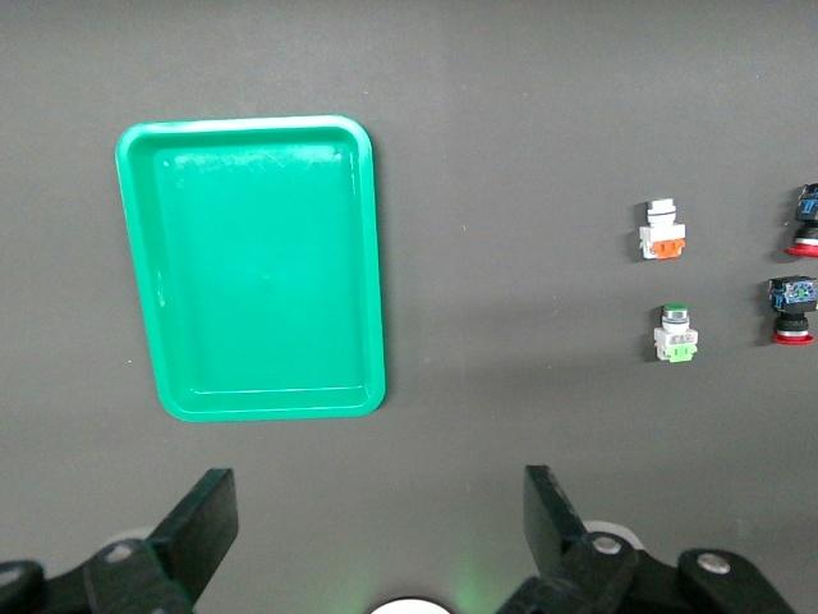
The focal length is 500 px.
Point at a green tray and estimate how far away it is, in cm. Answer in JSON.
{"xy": [251, 211], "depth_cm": 54.5}
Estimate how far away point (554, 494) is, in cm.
13.1
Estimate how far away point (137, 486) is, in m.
0.633
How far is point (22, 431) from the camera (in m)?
0.611
